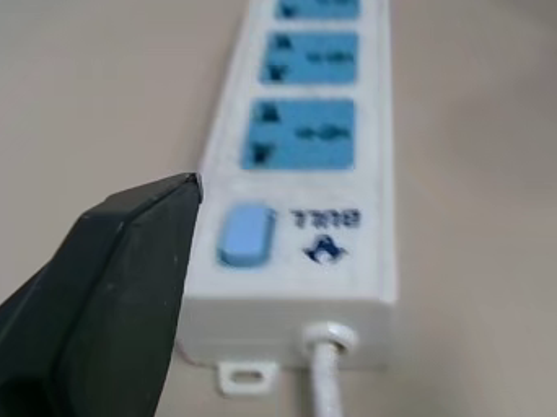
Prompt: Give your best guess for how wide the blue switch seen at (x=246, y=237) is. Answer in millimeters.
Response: 13mm

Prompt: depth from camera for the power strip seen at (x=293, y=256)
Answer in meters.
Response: 0.160m

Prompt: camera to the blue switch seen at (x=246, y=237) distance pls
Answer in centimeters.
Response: 16.1cm

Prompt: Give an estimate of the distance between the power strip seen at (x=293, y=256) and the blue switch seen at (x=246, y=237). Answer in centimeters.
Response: 1.3cm

